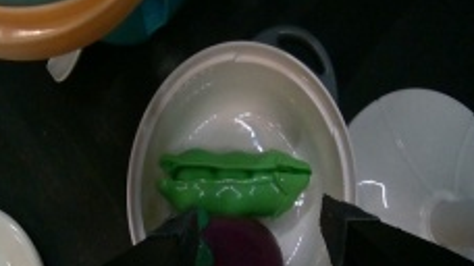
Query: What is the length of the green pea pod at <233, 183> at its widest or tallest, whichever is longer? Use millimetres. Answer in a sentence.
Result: The estimate for the length of the green pea pod at <233, 183> is 80 millimetres.
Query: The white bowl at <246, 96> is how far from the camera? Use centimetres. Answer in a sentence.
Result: The white bowl at <246, 96> sits 19.3 centimetres from the camera.
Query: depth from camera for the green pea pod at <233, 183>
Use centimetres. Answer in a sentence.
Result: From the viewpoint of this photo, the green pea pod at <233, 183> is 17.3 centimetres away.
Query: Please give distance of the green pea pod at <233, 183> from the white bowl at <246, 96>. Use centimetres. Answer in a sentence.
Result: The distance of the green pea pod at <233, 183> from the white bowl at <246, 96> is about 4.3 centimetres.
